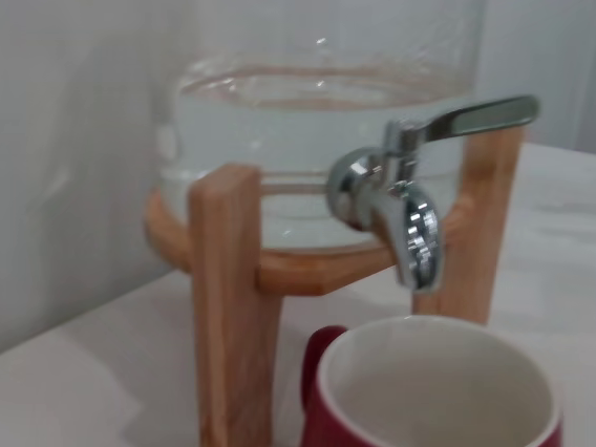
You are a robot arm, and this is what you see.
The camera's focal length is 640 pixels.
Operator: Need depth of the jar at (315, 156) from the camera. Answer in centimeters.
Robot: around 25 centimeters
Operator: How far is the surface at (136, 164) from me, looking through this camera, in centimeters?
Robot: around 42 centimeters
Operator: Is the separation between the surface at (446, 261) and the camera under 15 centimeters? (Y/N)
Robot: N
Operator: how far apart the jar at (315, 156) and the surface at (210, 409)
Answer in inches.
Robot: around 4 inches
